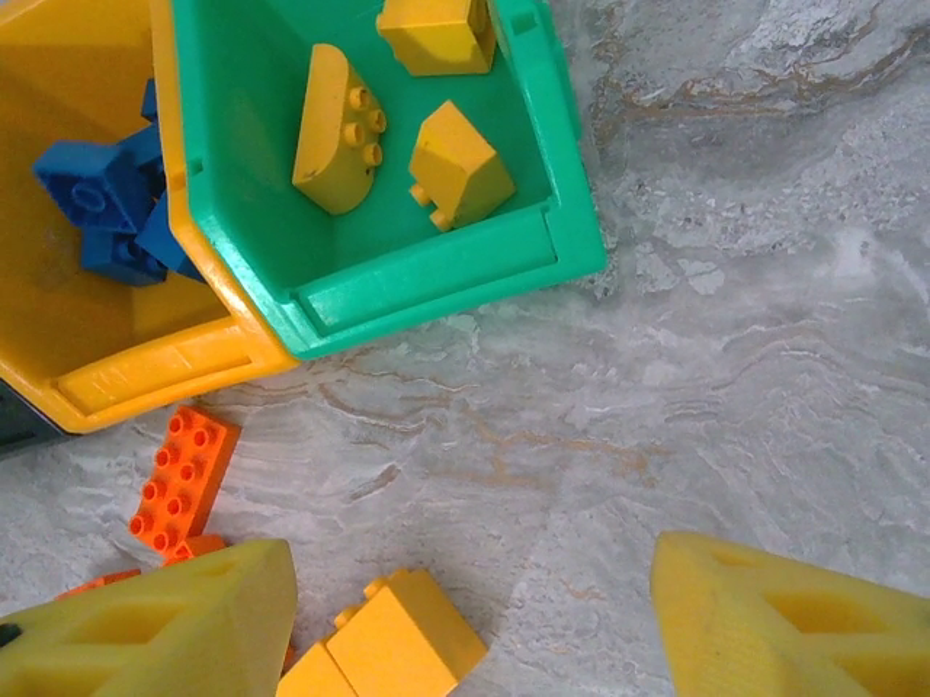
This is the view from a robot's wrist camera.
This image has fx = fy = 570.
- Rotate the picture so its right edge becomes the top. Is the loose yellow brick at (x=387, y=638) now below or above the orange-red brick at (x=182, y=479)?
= above
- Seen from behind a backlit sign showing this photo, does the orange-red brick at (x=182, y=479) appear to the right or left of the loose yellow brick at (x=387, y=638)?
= right
